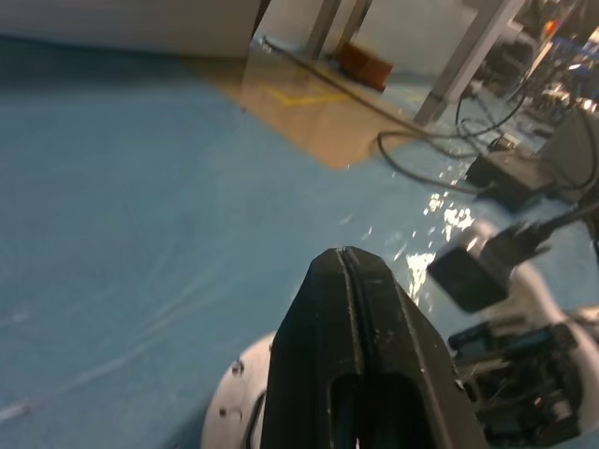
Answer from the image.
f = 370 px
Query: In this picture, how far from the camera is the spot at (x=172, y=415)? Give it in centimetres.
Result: 16.2 cm from the camera.
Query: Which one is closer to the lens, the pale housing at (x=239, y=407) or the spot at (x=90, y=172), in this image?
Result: Should be the pale housing at (x=239, y=407).
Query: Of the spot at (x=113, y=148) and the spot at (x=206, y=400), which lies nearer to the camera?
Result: The spot at (x=206, y=400) is nearer.
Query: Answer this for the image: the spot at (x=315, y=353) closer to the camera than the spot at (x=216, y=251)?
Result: yes
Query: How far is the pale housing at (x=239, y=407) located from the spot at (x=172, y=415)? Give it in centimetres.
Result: I'd say 2.9 cm.
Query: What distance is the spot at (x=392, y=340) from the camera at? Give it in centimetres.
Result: I'd estimate 6.2 cm.
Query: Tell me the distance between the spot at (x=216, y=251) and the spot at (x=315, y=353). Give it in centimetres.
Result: Approximately 19.8 cm.
